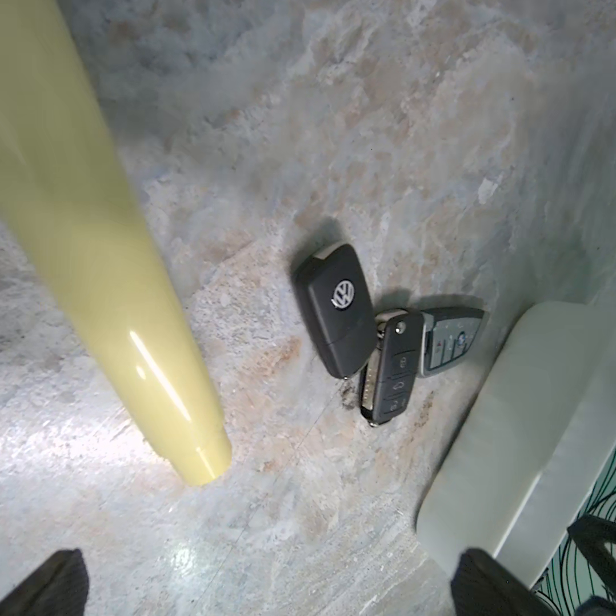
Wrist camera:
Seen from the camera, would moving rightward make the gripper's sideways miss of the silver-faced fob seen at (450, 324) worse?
No

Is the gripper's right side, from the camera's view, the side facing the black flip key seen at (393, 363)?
Yes

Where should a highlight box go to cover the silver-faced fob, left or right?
Right

